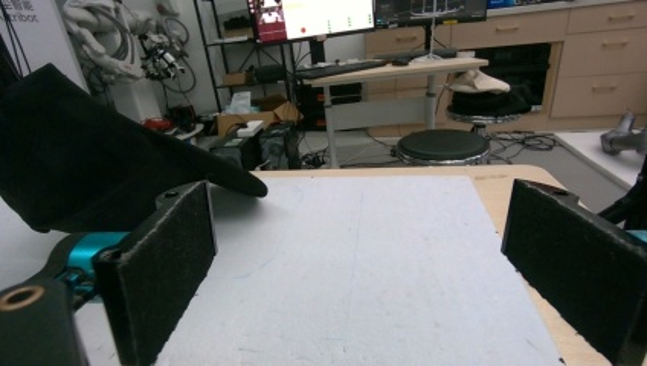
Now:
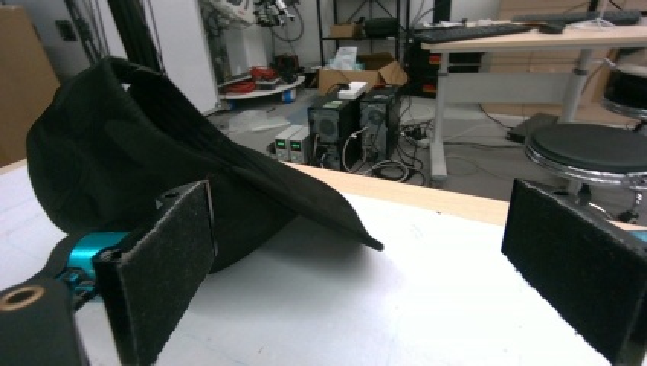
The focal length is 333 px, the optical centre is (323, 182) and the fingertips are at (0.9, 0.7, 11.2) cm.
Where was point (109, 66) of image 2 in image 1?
[55, 68]
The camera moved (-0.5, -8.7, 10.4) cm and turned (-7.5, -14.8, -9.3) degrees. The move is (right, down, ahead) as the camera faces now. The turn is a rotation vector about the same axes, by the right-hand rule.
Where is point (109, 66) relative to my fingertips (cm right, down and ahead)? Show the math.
Same point in image 1: (55, 68)
Lens distortion: small
With the camera's turn undone = (55, 68) rotated by (7.5, 14.8, 9.3) degrees = (186, 6)
Disparity in x = 186 - 109 = 77 px
Pixels from centre = 186 - 323 = -137 px
Depth = (focal length · move right - pixels from centre · move ahead) / disparity = (333 · (-0.5) - (-137) · 10.4) / 77 = (-166.5 - (-1424.8)) / 77 = 1258.3 / 77 = 16.3 cm
Right of the camera ≈ -10.7 cm
Down from the camera ≈ -5.7 cm
Offset = (right, down, depth) - fingertips = (-10.7, -5.7, 16.3) - (0.9, 0.7, 11.2) = (-11.6, -6.4, 5.1) cm
If I closed now, would that point be between the fingertips? no
